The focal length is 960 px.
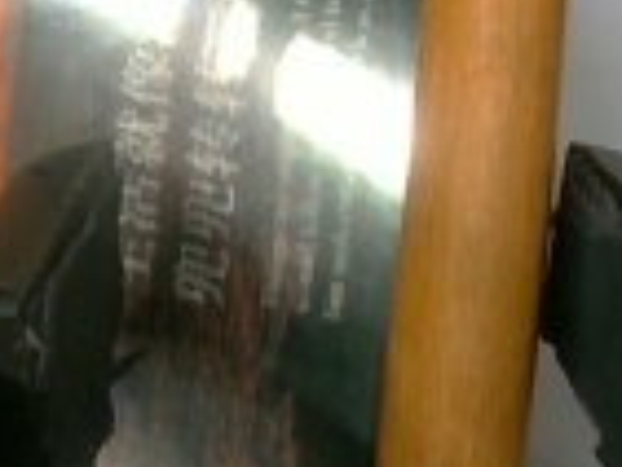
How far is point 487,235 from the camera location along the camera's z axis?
82 mm

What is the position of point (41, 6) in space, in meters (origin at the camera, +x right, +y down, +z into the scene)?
(-0.030, -0.025, 0.103)

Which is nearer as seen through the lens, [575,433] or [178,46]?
[178,46]

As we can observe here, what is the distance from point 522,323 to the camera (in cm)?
8.3

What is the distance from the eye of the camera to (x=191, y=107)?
95mm

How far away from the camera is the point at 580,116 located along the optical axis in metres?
0.165

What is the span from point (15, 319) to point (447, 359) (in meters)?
0.036

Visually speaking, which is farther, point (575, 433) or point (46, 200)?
point (575, 433)

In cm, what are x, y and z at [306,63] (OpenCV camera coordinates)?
(-0.1, -1.6, 9.1)

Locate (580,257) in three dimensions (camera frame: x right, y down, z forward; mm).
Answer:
(24, 2, 89)

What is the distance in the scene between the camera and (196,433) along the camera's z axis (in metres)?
0.092

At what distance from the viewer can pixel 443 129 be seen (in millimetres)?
83

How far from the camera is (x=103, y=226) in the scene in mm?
85

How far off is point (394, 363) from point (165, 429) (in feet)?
0.078

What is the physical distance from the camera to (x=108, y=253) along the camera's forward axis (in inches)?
3.39

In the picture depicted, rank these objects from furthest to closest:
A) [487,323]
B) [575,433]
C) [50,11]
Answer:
1. [575,433]
2. [50,11]
3. [487,323]

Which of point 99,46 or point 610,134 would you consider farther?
point 610,134

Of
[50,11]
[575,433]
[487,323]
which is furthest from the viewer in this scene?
[575,433]

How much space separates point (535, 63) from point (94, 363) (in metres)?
0.046

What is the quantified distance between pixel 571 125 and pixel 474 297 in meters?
0.091

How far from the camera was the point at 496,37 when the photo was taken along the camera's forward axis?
82mm
